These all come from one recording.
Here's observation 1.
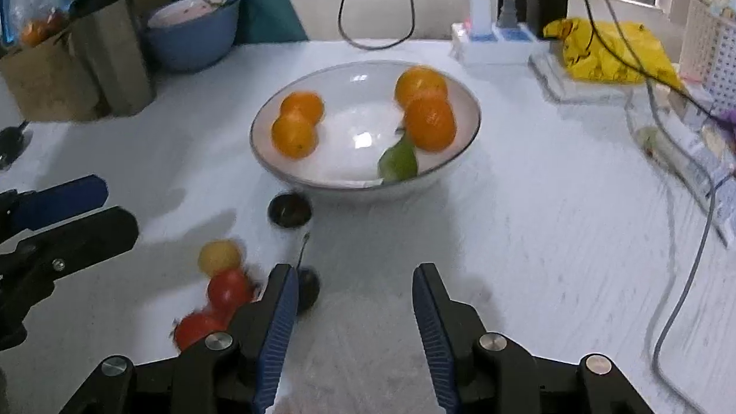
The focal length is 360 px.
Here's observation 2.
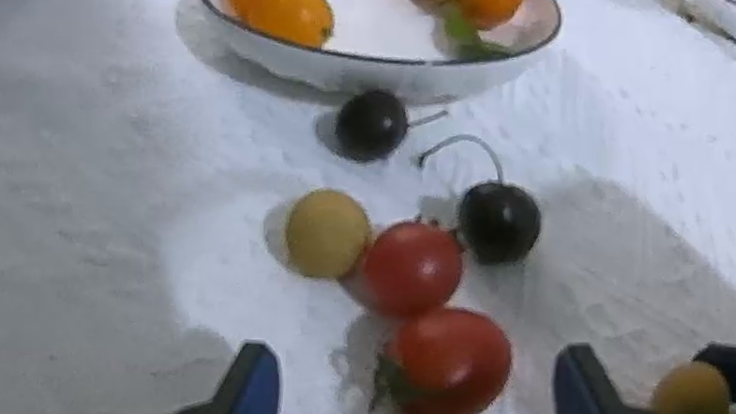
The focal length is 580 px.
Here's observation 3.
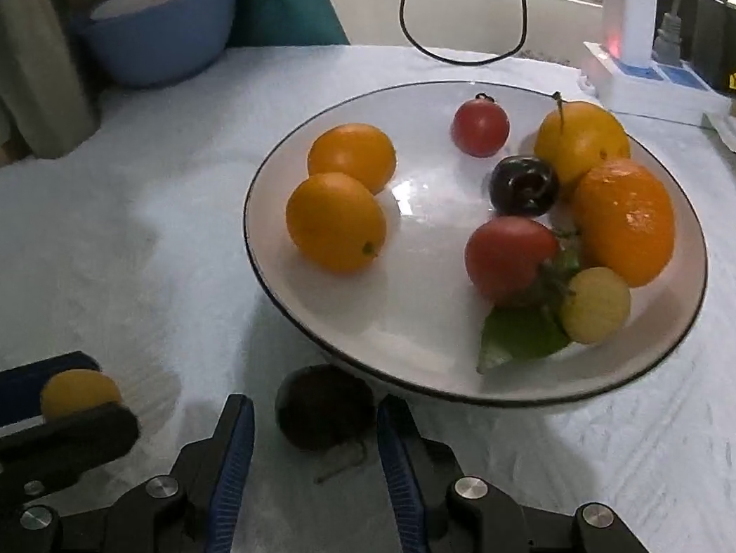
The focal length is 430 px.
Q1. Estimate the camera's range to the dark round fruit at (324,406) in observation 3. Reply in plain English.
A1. About 4.5 in.

